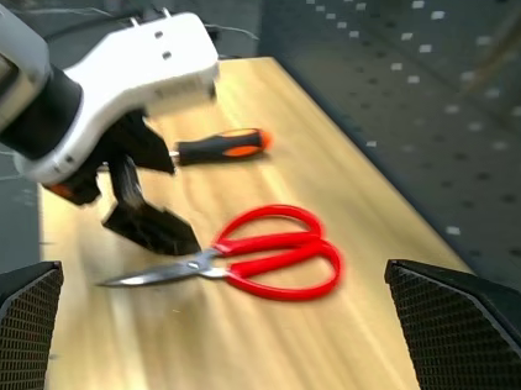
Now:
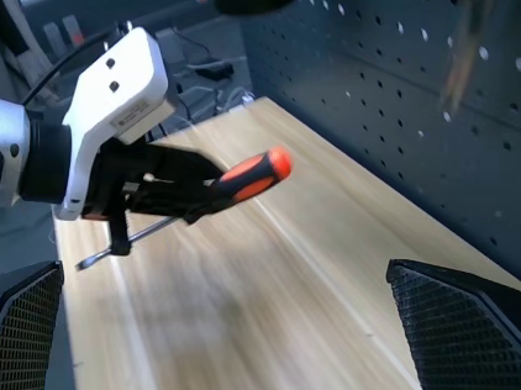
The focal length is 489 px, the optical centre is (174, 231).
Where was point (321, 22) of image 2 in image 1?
out of view
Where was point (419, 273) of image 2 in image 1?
on the gripper
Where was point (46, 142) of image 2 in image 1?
moved
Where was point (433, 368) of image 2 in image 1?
on the gripper
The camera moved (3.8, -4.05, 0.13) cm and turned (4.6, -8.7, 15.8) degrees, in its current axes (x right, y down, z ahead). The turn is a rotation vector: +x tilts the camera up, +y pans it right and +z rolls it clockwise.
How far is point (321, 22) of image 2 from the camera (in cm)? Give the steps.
Same point in image 1: out of view, so can't triangulate
Depth by eye ~ 40.8 cm
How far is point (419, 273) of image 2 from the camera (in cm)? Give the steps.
Same point in image 1: it moves with the camera, so can't triangulate
Depth by eye ~ 9.2 cm
